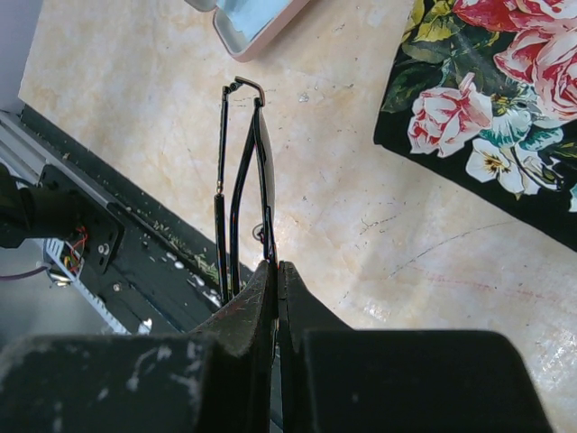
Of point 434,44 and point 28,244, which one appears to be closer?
point 434,44

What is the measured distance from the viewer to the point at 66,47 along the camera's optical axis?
509 millimetres

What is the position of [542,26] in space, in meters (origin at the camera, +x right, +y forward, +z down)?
(0.155, 0.213, -0.117)

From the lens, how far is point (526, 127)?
217 millimetres

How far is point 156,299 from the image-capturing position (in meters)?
0.395

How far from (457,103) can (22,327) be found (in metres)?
0.646

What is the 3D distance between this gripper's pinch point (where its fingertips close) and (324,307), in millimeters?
57

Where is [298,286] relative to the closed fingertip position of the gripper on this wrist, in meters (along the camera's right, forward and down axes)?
(0.007, -0.038, 0.001)

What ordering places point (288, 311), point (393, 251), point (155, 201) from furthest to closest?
point (155, 201) > point (393, 251) > point (288, 311)

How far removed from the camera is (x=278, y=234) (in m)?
0.326

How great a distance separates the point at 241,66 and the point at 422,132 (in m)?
0.199

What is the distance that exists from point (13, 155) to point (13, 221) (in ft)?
0.863

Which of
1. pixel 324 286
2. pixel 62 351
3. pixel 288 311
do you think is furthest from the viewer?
pixel 324 286

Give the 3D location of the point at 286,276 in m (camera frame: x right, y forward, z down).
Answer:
(-0.001, 0.121, 0.019)

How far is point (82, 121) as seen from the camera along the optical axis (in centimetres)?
48.4

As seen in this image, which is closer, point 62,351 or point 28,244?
point 62,351

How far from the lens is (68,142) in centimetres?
51.7

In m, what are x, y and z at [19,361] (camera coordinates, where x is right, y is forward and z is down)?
(-0.025, 0.032, 0.013)

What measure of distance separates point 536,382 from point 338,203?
18.3 centimetres

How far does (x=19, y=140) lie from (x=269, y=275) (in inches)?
25.02

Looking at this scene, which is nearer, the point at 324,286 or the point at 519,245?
the point at 519,245

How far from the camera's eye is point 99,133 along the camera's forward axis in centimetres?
46.4

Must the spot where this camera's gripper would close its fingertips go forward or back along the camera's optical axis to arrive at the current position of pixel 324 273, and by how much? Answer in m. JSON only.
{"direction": "forward", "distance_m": 0.154}

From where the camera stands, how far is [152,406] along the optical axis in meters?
0.030

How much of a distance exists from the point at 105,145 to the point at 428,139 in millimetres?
402

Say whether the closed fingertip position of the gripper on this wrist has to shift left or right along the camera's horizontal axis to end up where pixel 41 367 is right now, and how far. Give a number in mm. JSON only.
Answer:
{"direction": "left", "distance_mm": 19}

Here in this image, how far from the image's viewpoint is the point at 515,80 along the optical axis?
0.218 m
